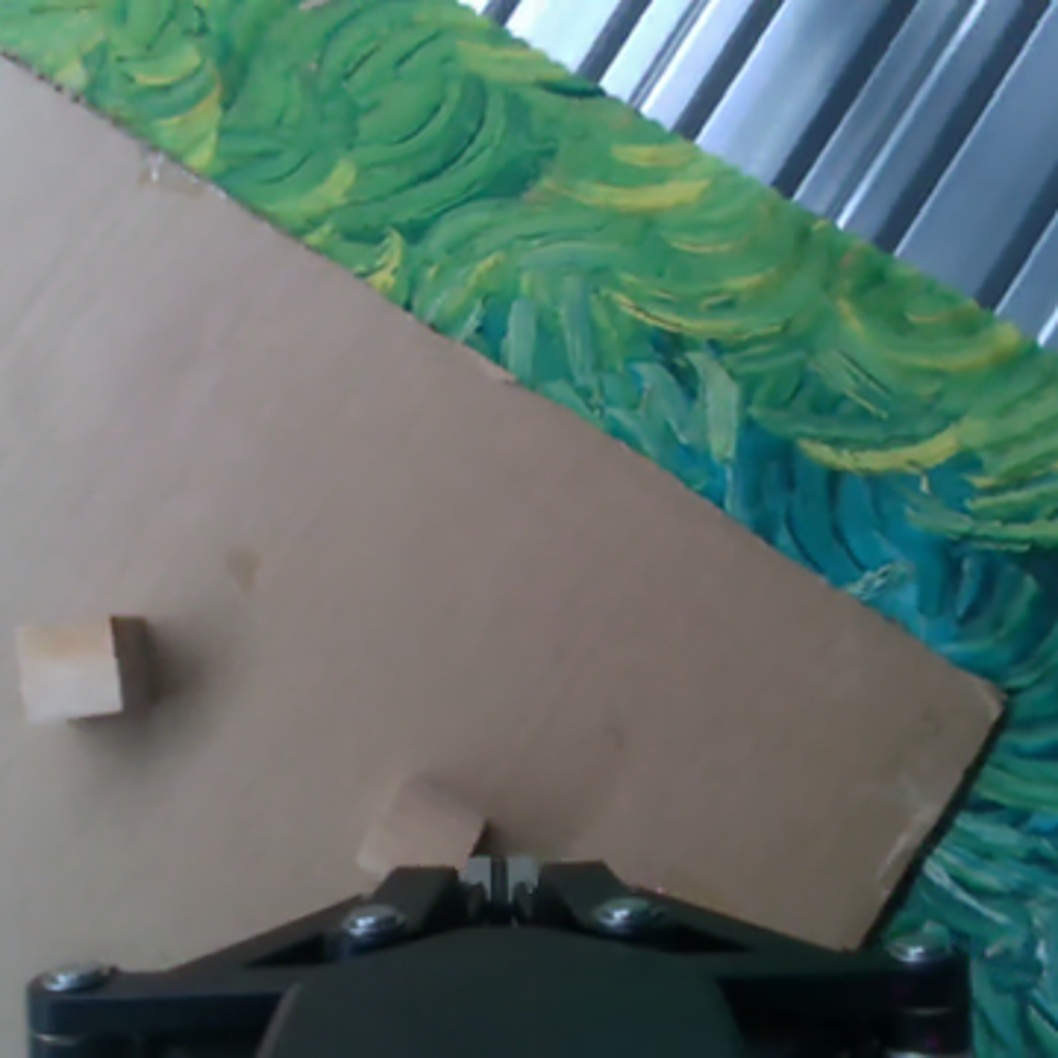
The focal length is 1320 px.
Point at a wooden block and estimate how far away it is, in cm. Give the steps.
Position in the image: (80, 659)
Edge pixels: (23, 676), (145, 663)
Apparent size = √((145 - 23)² + (676 - 663)²) = 123 px
True size ≈ 3.7 cm
Depth = focal length · true size / apparent size = 1320 · 3.7 / 123 = 39.7 cm
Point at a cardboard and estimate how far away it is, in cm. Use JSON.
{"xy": [198, 445], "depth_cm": 45.5}
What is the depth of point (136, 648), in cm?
44.0
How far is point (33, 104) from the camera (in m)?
0.469
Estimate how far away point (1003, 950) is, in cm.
43.9
